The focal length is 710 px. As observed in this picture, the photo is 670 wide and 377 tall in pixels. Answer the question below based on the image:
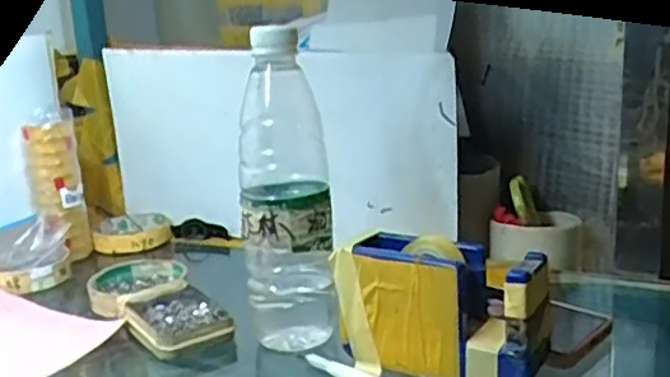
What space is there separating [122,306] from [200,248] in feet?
0.741

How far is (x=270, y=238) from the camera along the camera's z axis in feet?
1.628

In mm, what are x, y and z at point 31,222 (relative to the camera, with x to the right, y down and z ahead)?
(-307, 34, 718)

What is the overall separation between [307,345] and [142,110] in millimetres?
405

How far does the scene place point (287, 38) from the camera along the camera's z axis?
48.2 cm

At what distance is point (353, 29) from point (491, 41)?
0.233m

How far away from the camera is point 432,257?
0.449m

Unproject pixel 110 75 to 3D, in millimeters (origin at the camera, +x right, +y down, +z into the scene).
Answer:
(-262, -131, 826)

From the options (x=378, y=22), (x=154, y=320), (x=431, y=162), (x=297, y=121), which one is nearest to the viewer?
(x=297, y=121)

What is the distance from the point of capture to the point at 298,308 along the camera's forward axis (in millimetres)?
530

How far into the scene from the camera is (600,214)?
731 millimetres

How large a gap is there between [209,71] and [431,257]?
39.2 centimetres

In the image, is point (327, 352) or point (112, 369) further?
point (112, 369)

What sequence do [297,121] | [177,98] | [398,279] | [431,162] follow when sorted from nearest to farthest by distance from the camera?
[398,279] → [297,121] → [431,162] → [177,98]

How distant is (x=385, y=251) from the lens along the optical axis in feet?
1.523

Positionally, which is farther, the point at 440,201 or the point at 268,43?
the point at 440,201

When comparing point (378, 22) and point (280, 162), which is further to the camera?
point (378, 22)

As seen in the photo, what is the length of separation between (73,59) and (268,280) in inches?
18.49

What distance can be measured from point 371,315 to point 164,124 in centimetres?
43.0

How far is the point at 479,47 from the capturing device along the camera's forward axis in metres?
0.807

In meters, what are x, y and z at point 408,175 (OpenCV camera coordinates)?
(0.069, -0.013, 0.667)

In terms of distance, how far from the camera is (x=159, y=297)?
0.598 metres

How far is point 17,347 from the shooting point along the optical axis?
0.542m
